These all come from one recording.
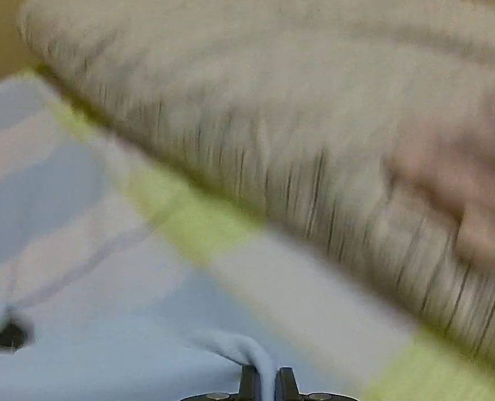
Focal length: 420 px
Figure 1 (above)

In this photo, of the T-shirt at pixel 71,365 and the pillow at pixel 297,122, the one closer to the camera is the T-shirt.
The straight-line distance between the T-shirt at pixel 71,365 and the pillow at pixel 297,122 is 19.2 centimeters.
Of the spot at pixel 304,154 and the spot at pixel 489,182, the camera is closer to the spot at pixel 489,182.
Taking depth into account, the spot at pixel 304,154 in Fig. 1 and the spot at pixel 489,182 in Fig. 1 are 10.9 centimeters apart.
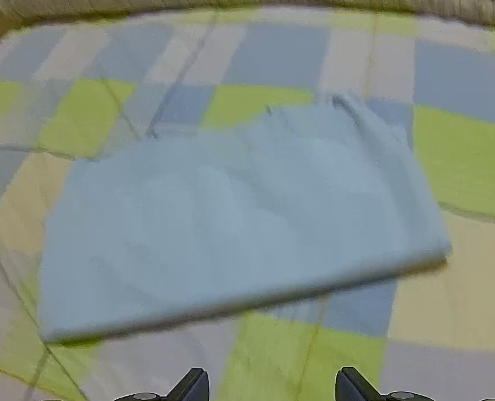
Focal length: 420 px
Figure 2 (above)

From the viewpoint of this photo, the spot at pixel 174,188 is 52.0 centimeters away.
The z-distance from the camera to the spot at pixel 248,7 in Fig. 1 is 47.5 centimeters.
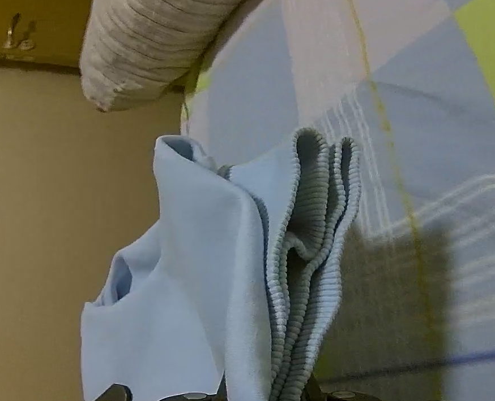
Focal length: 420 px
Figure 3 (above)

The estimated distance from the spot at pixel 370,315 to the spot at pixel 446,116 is 12.0 centimeters.
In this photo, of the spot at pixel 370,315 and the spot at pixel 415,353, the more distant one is the spot at pixel 370,315.
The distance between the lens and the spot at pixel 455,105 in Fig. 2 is 55.3 centimeters.
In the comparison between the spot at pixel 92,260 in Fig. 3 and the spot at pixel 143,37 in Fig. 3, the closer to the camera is the spot at pixel 143,37 in Fig. 3.
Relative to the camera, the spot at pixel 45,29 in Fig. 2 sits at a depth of 87.4 centimeters.
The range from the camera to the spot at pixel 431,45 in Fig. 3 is 21.6 centimeters.
